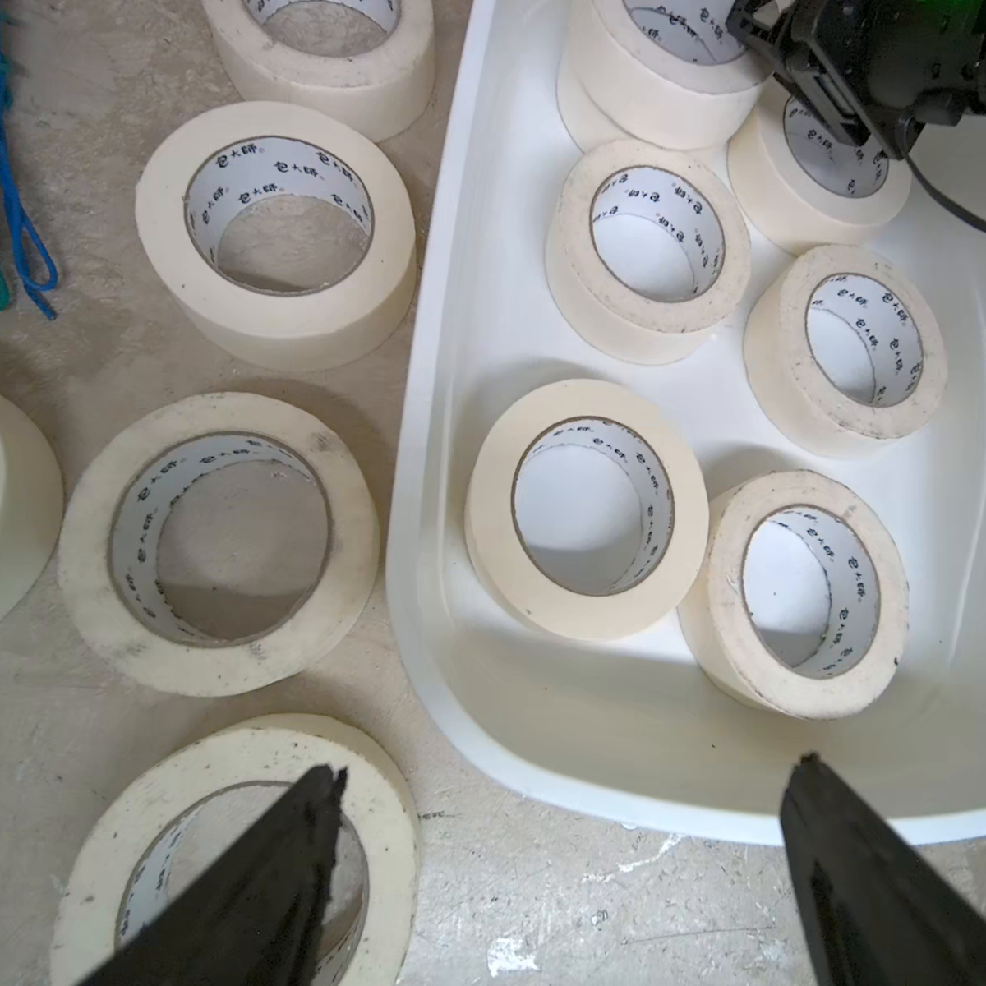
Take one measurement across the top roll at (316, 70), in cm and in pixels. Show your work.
True span ≈ 10.3 cm
Endpoints: (227, 70), (433, 70)
Span in the image = 433 − 227 = 206 px
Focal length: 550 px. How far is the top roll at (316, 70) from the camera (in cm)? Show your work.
Distance = focal length × true span ÷ span in the image = 550 × 10.3 ÷ 206 = 27.5 cm
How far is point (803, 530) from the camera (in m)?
0.31
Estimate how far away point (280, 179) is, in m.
0.28
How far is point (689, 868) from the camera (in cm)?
27.0
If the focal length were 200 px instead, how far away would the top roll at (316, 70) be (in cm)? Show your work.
Distance = focal length × true span ÷ span in the image = 200 × 10.3 ÷ 206 = 10.0 cm
